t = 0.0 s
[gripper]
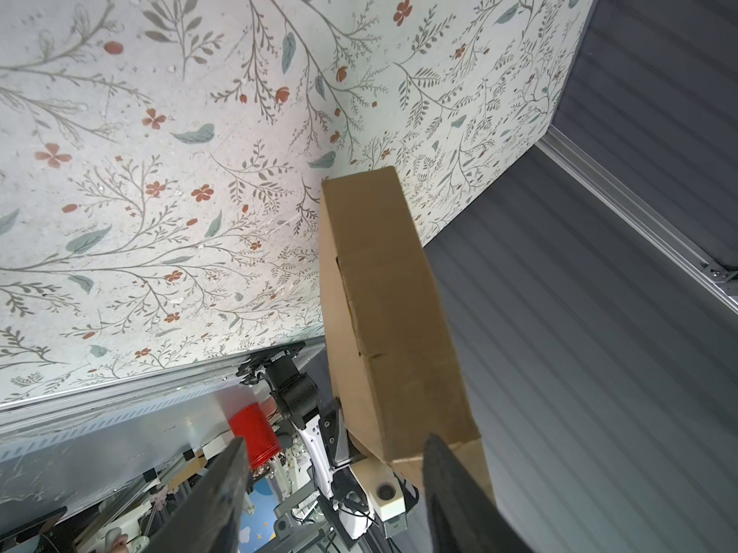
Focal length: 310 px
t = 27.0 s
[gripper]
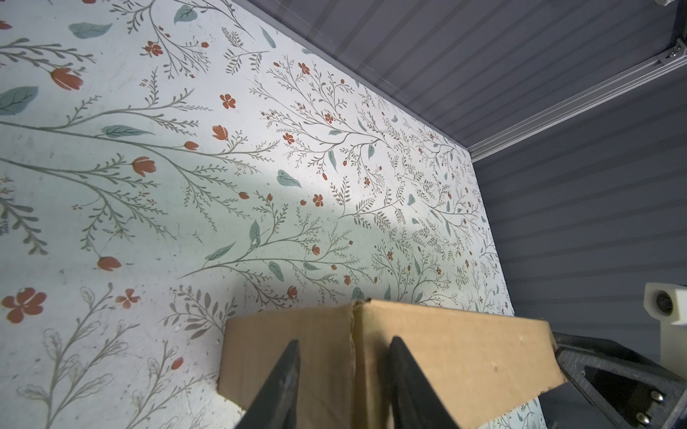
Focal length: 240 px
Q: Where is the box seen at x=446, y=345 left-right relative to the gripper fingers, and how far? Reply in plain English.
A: For the fingers to line up with the box seen at x=446, y=345, the hand should shift 2.0in to the right.
